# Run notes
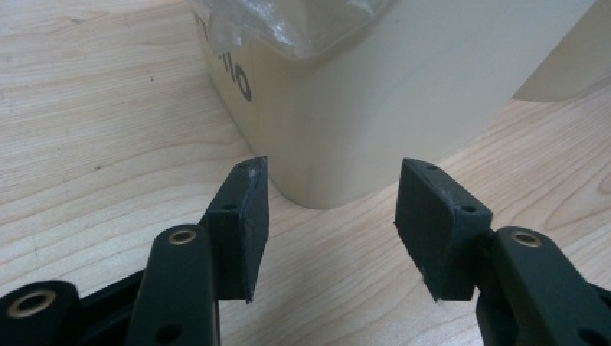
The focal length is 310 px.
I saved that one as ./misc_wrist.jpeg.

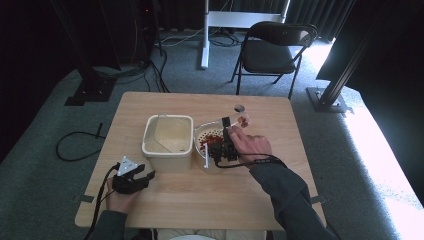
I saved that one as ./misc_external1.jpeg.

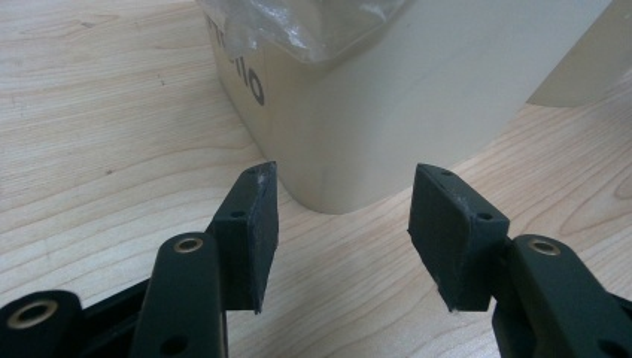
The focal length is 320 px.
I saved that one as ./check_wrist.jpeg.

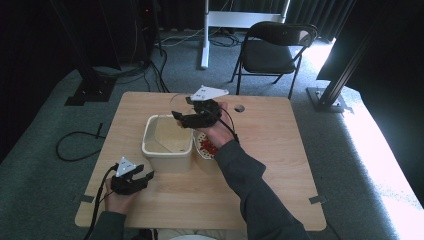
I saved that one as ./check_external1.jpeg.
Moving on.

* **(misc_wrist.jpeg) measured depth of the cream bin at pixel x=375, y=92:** 3.6 inches
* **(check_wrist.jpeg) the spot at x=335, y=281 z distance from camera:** 5.4 inches
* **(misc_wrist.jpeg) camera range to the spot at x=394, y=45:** 3.1 inches
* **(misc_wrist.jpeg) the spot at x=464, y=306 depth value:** 5.1 inches
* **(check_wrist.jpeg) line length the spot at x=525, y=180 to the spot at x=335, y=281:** 4.8 inches
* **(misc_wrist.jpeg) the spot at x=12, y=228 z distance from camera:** 5.3 inches
